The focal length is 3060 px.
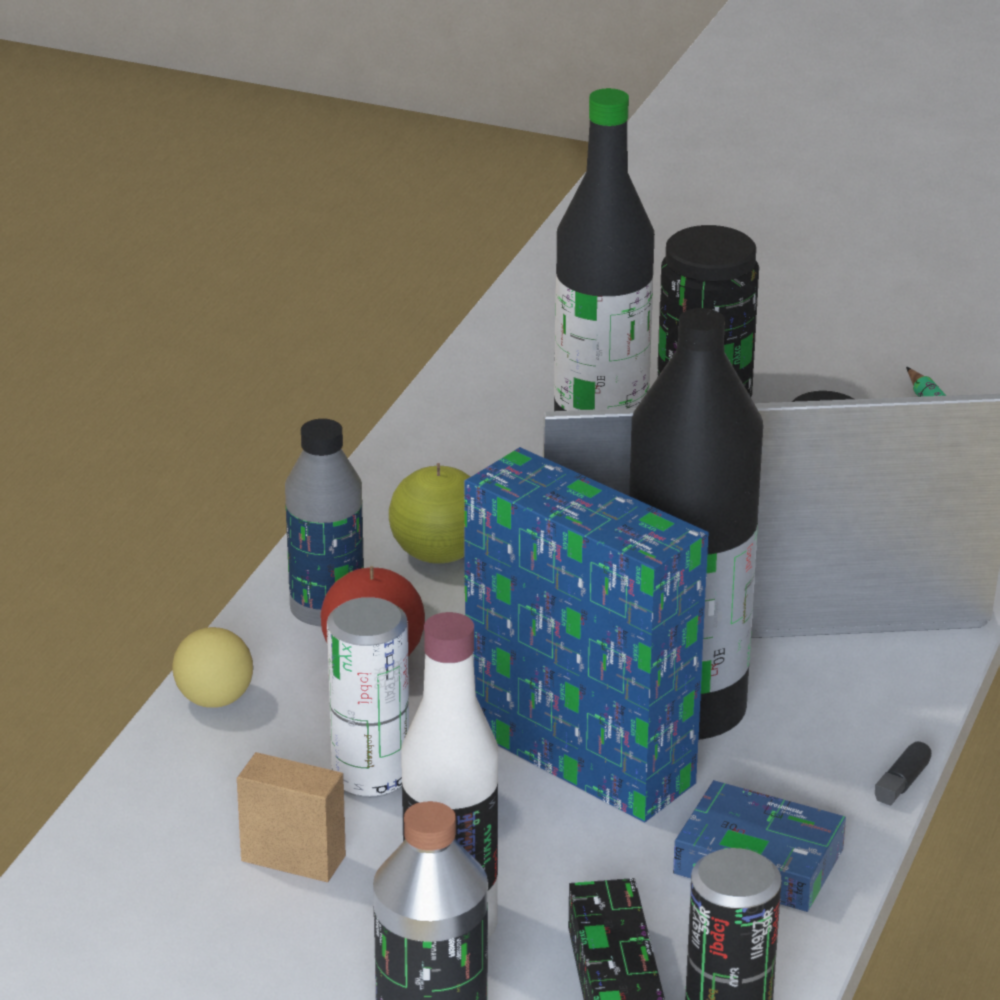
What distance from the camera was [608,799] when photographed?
2065 millimetres

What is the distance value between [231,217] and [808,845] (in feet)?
8.761

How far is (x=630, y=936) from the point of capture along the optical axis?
1896 millimetres

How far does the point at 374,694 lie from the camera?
202.2 centimetres

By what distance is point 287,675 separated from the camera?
2192 mm

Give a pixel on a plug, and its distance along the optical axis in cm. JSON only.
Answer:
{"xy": [903, 772], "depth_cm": 207.1}

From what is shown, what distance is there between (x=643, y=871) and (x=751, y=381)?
0.608 meters

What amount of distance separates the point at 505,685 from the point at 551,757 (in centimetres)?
5.8

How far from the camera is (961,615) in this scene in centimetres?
223.3

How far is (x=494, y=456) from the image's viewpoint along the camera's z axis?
2443 millimetres

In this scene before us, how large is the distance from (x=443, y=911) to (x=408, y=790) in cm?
11.6

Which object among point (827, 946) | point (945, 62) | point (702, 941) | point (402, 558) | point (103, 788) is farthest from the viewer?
point (945, 62)

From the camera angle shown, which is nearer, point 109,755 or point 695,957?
point 695,957

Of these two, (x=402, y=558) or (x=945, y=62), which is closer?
(x=402, y=558)

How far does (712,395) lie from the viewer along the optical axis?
6.565ft

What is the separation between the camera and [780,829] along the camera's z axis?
2000 mm

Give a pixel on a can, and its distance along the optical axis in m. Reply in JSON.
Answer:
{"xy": [368, 694], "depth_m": 2.021}

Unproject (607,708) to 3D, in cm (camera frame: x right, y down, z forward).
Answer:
(7.1, 13.8, 202.7)

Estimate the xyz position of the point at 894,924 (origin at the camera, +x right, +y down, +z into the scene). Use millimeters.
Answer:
(410, 441, 3177)
